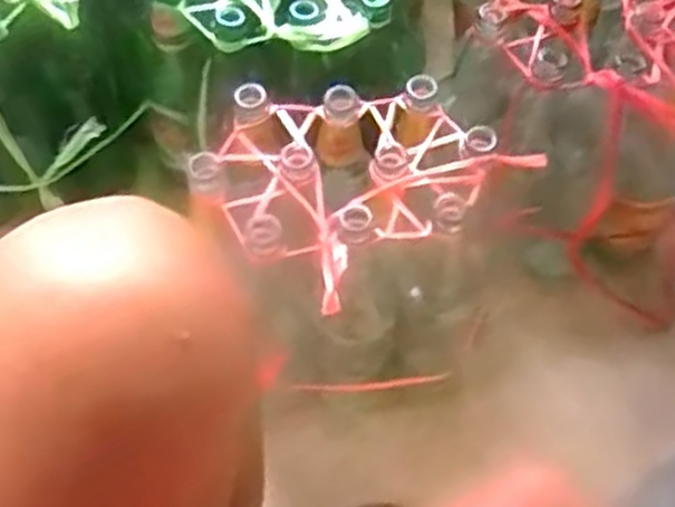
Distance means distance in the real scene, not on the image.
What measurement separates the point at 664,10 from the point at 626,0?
0.03 meters

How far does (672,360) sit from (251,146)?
481 mm

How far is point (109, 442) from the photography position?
0.954 ft

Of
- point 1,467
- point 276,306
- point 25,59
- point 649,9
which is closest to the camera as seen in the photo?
point 1,467

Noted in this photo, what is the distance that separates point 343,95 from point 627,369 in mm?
410

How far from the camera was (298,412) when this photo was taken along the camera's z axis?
80.1 centimetres

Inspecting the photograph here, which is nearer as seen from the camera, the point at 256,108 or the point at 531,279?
the point at 256,108

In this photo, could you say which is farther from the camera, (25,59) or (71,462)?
(25,59)

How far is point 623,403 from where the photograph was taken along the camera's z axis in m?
0.84

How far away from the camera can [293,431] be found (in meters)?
0.80

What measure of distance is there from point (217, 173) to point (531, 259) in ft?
1.29

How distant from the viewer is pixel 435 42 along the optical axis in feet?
3.56

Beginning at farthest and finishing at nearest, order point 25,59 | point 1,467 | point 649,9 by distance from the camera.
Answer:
1. point 25,59
2. point 649,9
3. point 1,467

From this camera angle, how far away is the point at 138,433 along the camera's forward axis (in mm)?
294

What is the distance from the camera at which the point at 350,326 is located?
697 mm

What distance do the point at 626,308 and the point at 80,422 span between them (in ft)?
2.35

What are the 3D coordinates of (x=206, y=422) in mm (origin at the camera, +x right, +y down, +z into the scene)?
(-45, 59, 309)

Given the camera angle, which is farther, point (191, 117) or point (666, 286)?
point (666, 286)

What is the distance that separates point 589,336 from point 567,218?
139 mm

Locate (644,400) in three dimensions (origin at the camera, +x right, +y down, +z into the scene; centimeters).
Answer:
(29.6, 14.2, 84.5)

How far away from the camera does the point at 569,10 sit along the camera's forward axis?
2.415ft

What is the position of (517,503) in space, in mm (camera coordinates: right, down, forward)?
(65, 90, 319)

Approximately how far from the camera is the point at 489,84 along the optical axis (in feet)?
2.69
